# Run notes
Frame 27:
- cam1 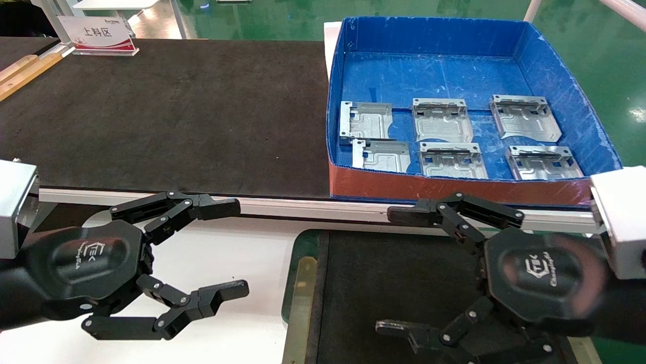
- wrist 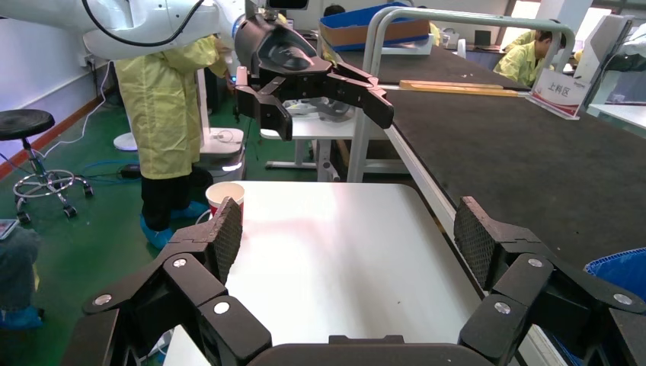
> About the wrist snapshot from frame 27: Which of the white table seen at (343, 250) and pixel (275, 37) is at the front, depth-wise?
Pixel (275, 37)
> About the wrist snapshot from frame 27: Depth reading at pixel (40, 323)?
1.41 m
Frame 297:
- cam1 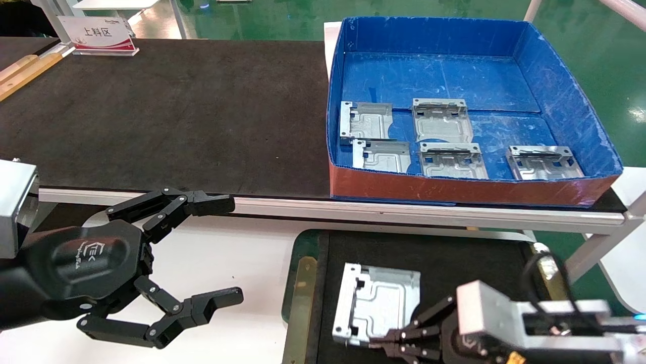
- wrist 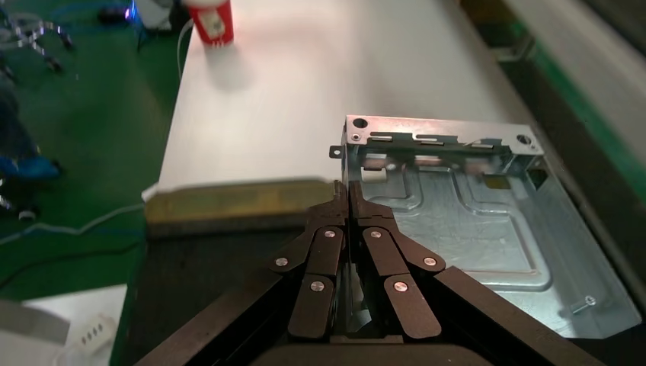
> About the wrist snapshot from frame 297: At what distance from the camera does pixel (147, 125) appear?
1.64 m
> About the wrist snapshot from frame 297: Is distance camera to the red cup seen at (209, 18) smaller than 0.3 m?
No
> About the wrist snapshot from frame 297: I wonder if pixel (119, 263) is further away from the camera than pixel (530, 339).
Yes
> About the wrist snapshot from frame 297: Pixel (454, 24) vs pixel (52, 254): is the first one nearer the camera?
Yes
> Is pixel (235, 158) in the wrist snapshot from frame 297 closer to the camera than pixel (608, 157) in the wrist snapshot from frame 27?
Yes
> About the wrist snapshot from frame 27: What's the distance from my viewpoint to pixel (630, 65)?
2.82 m
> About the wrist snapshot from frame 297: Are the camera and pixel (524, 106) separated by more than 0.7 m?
No
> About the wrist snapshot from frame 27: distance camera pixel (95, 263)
1.76 m
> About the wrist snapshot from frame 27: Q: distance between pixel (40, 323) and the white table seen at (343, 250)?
1.49 m
